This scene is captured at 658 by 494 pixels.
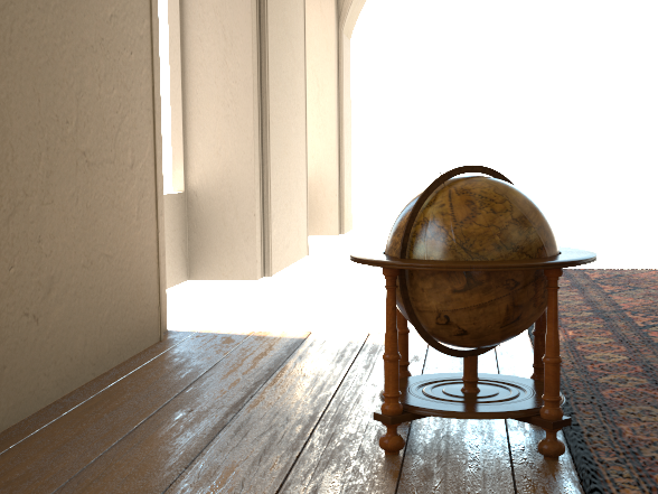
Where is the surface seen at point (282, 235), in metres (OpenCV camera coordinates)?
(-0.65, -0.16, 13.91)

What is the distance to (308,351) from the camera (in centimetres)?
779

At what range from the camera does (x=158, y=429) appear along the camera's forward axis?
549 cm

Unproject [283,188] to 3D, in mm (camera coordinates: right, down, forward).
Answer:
(-642, -820, 13992)

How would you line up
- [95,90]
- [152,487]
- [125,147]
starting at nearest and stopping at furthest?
[152,487], [95,90], [125,147]

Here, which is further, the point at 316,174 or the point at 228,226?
the point at 316,174

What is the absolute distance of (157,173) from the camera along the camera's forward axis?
324 inches

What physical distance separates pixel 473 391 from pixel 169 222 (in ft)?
23.9

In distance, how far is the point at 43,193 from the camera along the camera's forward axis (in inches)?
237

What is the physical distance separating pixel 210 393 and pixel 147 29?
326 cm

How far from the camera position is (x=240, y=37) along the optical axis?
12.4 meters

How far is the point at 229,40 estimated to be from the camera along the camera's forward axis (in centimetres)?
1243

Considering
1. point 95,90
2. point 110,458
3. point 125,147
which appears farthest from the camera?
point 125,147

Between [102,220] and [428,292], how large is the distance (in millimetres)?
2986

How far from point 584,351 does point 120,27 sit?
13.9 feet

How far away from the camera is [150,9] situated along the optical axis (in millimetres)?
8105

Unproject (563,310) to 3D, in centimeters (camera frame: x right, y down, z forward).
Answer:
(225, 61, 963)

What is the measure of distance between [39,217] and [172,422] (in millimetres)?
1504

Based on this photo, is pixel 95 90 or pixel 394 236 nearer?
pixel 394 236

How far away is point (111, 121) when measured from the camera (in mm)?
7200

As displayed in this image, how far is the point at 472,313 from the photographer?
4.90 meters

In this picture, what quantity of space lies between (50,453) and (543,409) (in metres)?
2.50

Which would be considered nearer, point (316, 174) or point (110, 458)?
point (110, 458)
